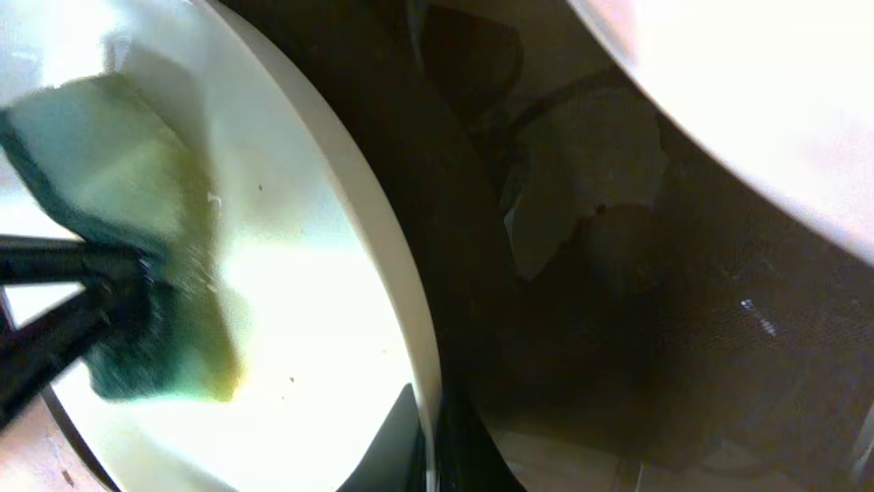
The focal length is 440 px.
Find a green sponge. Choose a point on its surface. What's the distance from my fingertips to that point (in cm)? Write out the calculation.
Where the fingertips would meet: at (432, 407), depth: about 9.5 cm
Green sponge: at (116, 179), depth: about 11.9 cm
Ahead = object depth - fingertip depth = 11.9 - 9.5 = 2.4 cm
Right of the fingertips: about -8.6 cm
Down from the fingertips: about -5.2 cm
Straight-line distance = sqrt(ahead^2 + right^2 + down^2) = sqrt(2.4^2 + (-8.6)^2 + (-5.2)^2) = 10.3 cm
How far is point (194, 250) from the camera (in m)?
0.126
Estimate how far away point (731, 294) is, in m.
0.067
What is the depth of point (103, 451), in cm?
16.5
